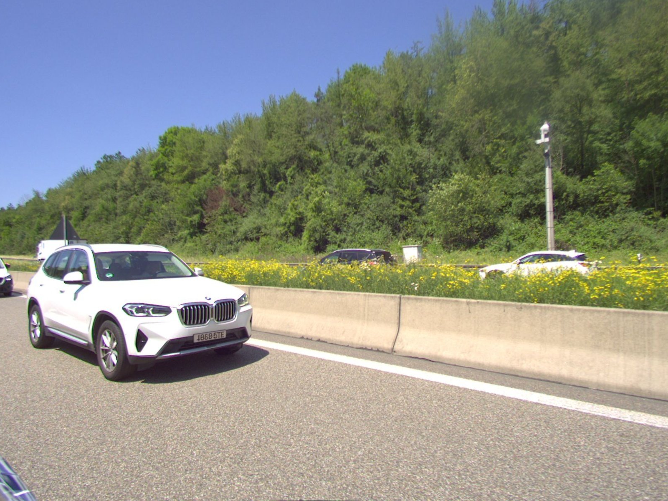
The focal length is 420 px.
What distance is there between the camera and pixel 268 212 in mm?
58075

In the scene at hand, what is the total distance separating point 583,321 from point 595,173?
97.7 ft

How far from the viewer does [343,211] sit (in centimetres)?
4177

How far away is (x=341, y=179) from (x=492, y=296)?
3897 centimetres

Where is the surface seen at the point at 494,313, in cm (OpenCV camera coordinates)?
(202, 77, 533)

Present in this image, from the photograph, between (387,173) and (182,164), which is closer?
(387,173)

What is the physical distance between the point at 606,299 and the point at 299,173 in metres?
49.7

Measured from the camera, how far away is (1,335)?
7.82m

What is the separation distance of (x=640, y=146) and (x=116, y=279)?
31.5 metres

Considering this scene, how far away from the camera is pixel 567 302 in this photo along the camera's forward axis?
17.4ft

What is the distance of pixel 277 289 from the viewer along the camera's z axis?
7905mm

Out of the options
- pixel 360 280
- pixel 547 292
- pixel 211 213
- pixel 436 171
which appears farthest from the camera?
pixel 211 213

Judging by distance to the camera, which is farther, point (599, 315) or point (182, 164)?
point (182, 164)

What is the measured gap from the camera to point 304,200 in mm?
51450

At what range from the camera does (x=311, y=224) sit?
41987 mm

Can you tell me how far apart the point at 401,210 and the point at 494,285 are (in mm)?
33854

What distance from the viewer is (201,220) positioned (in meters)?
60.3

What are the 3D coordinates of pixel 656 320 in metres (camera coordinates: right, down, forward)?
(3.26, 0.69, 4.35)

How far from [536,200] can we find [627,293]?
96.1 ft

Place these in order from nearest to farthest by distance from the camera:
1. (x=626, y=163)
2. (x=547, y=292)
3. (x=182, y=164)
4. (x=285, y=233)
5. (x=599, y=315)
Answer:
(x=599, y=315), (x=547, y=292), (x=626, y=163), (x=285, y=233), (x=182, y=164)

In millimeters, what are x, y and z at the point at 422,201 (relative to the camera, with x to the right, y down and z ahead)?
(8206, -4410, 38971)

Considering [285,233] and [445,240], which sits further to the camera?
[285,233]

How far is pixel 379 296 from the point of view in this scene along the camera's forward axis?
6452mm
